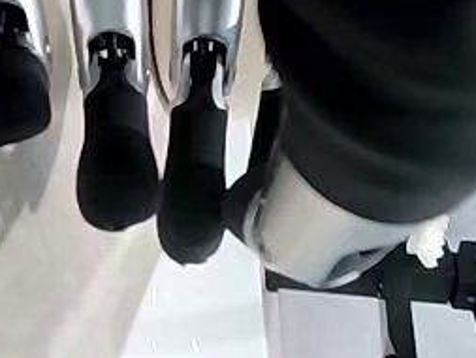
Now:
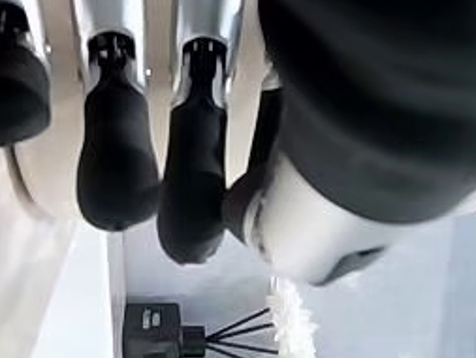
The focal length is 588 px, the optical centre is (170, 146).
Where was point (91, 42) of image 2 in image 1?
on the gripper
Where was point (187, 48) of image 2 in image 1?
on the gripper
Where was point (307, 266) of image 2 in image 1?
on the gripper
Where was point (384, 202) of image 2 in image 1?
on the gripper
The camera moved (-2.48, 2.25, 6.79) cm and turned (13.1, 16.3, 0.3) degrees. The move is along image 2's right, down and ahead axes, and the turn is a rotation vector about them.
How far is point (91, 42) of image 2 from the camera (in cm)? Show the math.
In image 1: it moves with the camera, so can't triangulate
Estimated depth ≈ 14.7 cm
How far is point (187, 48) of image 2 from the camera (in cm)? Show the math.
In image 1: it moves with the camera, so can't triangulate
Estimated depth ≈ 14.7 cm
